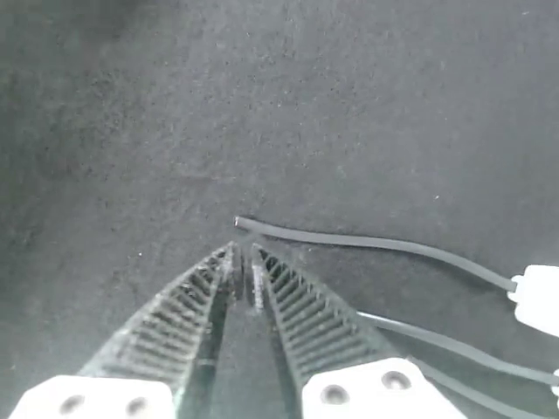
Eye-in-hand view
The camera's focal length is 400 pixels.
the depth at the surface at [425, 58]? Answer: approx. 0.190 m
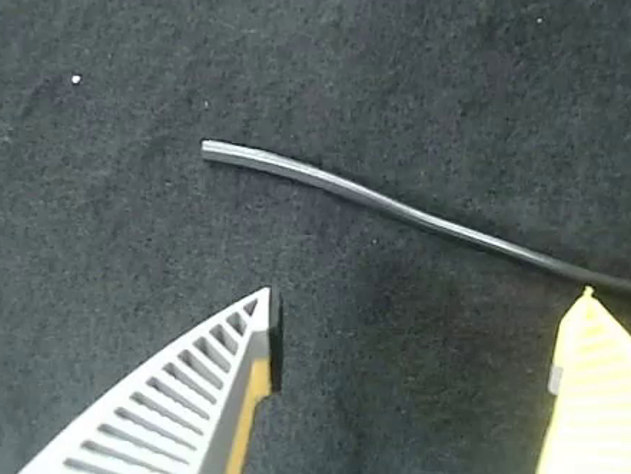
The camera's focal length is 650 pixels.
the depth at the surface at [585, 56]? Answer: approx. 0.139 m
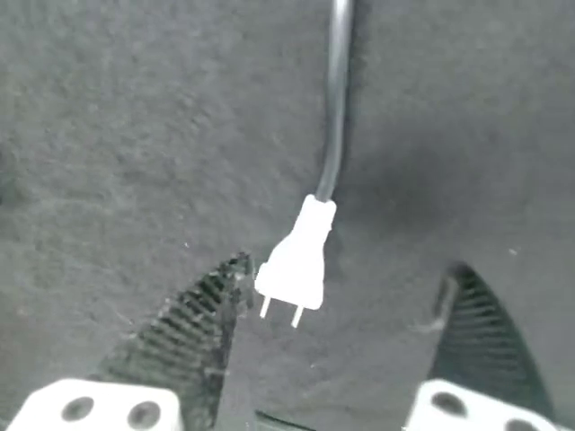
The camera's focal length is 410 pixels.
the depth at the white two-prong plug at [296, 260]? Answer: approx. 0.137 m
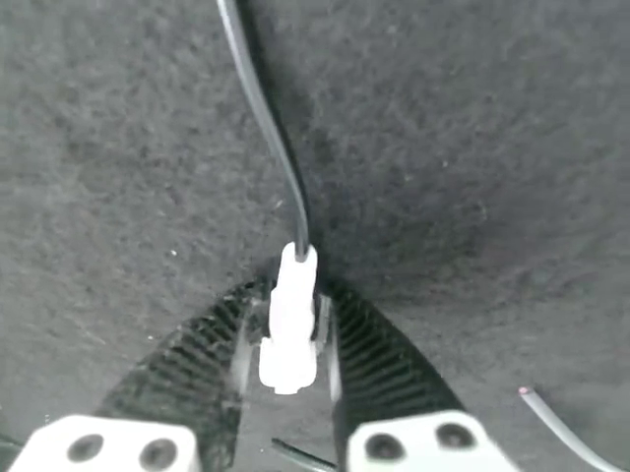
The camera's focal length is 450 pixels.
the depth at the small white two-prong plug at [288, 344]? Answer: approx. 0.112 m
